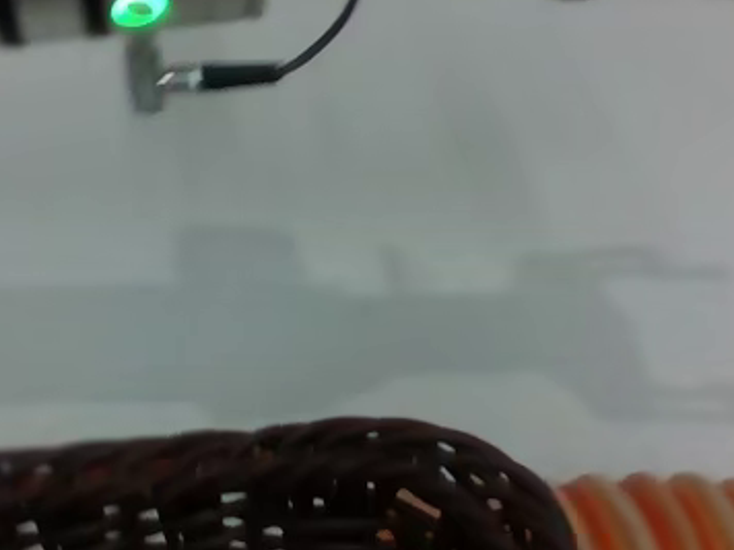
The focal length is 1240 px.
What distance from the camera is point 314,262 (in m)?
0.507

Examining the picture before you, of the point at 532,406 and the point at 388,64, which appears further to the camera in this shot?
the point at 388,64

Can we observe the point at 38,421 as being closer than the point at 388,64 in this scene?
Yes

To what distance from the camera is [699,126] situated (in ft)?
2.108

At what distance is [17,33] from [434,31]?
40.5 centimetres

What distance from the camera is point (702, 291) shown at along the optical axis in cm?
53.4

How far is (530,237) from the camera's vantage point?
0.544 metres

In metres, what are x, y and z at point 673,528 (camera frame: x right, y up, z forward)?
(0.089, -0.074, 0.370)

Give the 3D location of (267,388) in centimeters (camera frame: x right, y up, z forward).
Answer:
(-3.6, -4.1, 44.8)

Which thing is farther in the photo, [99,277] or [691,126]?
[691,126]

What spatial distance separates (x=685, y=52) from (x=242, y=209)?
0.300 metres

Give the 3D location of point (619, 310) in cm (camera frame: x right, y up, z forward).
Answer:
(10.3, -1.4, 51.6)

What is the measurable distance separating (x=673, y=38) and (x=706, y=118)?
79 millimetres

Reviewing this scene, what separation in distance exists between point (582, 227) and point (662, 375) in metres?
0.092

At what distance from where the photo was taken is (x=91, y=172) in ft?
1.783

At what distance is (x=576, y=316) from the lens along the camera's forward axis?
50.7 centimetres

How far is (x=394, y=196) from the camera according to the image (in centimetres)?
55.2

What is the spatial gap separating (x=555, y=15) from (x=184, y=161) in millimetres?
259

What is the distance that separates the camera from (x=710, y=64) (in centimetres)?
69.3

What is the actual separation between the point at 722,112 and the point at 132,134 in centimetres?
30.2

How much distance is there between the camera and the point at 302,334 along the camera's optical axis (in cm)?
47.2
